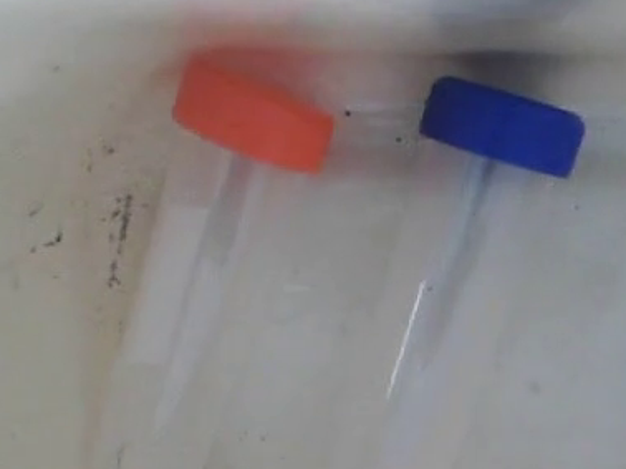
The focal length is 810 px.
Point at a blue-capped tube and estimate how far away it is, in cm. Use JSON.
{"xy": [502, 125], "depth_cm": 16.4}
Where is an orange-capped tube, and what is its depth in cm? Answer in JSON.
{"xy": [254, 113], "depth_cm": 16.8}
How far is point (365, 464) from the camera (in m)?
0.21
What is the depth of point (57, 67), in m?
0.14
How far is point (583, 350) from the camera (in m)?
0.20
